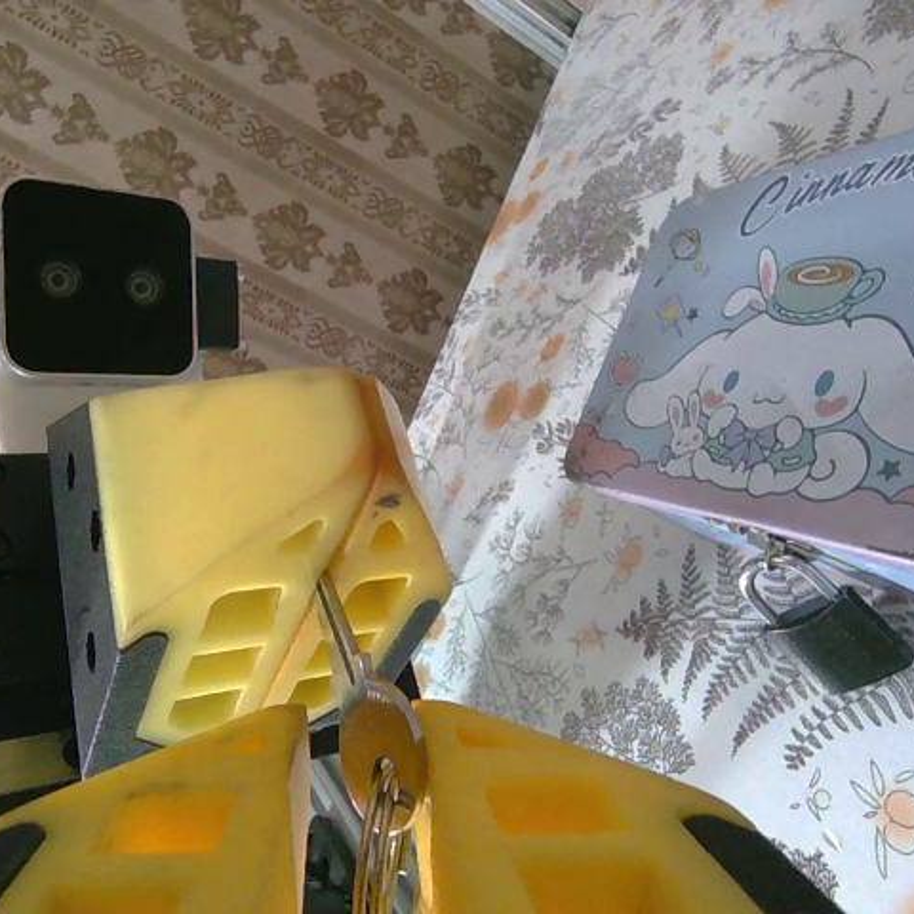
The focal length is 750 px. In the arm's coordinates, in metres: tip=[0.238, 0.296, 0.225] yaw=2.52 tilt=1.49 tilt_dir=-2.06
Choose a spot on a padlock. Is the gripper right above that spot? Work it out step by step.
Padlock: pixel (850, 640)
Going straight down, the gripper lands: right of the picture
Offset right in the picture ≈ -0.004 m
Offset up in the picture ≈ 0.100 m
Picture right, in the arm's axes = (cos(yaw), sin(yaw)) = (cos(2.52), sin(2.52)) = (-0.813, 0.582)
Picture up, in the arm's axes = (-sin(yaw), cos(yaw)) = (-0.582, -0.813)
Move = offset right × picture right + offset up × picture up = -0.004 × (-0.813, 0.582) + 0.100 × (-0.582, -0.813) = (-0.055, -0.084) m
Target = tip + move = (0.238, 0.296) + (-0.055, -0.084) = (0.183, 0.212) m
Length of the move = √((-0.055)² + (-0.084)²) = 0.100 m
Lined up (within 0.02 m)? 0.100 ≥ 0.02, so no
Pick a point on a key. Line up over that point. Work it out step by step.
Key: pixel (385, 732)
Going straight down, the gripper lands: right of the picture
Offset right in the picture ≈ 0.009 m (measured in the arm's xy plane; from this camera angle, the point appears left of the landing spot)
Offset up in the picture ≈ -0.006 m
Picture right, in the arm's axes = (cos(yaw), sin(yaw)) = (cos(2.52), sin(2.52)) = (-0.813, 0.582)
Picture up, in the arm's axes = (-sin(yaw), cos(yaw)) = (-0.582, -0.813)
Move = offset right × picture right + offset up × picture up = 0.009 × (-0.813, 0.582) + (-0.006) × (-0.582, -0.813) = (-0.004, 0.010) m
Target = tip + move = (0.238, 0.296) + (-0.004, 0.010) = (0.234, 0.306) m
Length of the move = √((-0.004)² + 0.010²) = 0.011 m
Lined up already (within 0.02 m)? 0.011 < 0.02, so yes
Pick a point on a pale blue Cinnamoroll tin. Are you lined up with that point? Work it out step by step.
Pale blue Cinnamoroll tin: pixel (762, 379)
Going straight down, the gripper lands: right of the picture
Offset right in the picture ≈ 0.040 m (measured in the arm's xy plane; from this camera angle, the point appears left of the landing spot)
Offset up in the picture ≈ 0.149 m
Picture right, in the arm's axes = (cos(yaw), sin(yaw)) = (cos(2.52), sin(2.52)) = (-0.813, 0.582)
Picture up, in the arm's axes = (-sin(yaw), cos(yaw)) = (-0.582, -0.813)
Move = offset right × picture right + offset up × picture up = 0.040 × (-0.813, 0.582) + 0.149 × (-0.582, -0.813) = (-0.119, -0.098) m
Target = tip + move = (0.238, 0.296) + (-0.119, -0.098) = (0.119, 0.198) m
Length of the move = √((-0.119)² + (-0.098)²) = 0.154 m
Lined up (within 0.02 m)? 0.154 ≥ 0.02, so no
